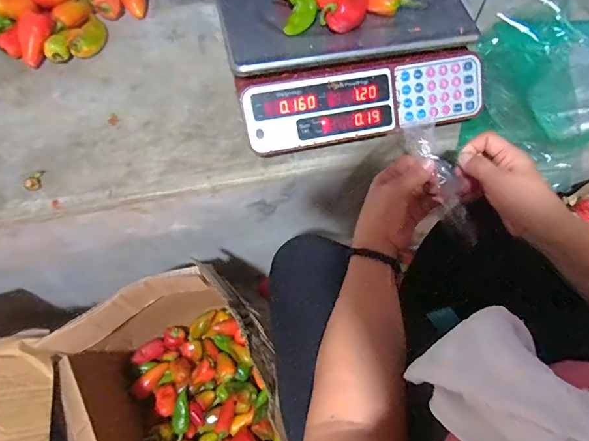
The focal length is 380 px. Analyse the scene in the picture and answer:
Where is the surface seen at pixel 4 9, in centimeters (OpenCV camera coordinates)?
(-44.7, -32.7, 61.2)

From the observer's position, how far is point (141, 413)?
0.776 metres

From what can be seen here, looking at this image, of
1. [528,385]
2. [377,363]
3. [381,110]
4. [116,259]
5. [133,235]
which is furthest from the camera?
[116,259]

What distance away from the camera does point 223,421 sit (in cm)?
77.5

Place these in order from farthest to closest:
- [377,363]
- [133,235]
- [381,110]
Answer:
[133,235]
[381,110]
[377,363]

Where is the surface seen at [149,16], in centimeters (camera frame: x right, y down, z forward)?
(-25.5, -36.0, 68.6)

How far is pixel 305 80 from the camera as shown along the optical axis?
20.17 inches

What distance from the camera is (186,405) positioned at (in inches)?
30.49

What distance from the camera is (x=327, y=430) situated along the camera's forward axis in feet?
0.945

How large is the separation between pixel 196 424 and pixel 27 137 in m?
0.600

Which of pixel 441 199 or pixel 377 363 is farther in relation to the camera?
pixel 441 199

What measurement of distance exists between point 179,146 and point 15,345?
378 mm

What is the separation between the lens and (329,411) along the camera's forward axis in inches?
11.95

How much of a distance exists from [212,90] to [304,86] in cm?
17.7

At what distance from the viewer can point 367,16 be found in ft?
1.712

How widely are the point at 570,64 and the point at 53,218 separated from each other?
0.826 m

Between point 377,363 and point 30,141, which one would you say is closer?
point 377,363

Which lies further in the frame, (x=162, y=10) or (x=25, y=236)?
(x=162, y=10)

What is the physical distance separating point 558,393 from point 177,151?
0.520 meters

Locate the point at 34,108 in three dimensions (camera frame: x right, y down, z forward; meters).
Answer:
(-0.389, -0.168, 0.590)

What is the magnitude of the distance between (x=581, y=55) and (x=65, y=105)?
0.836m

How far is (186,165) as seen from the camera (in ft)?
1.797

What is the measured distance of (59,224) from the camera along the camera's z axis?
0.551 meters
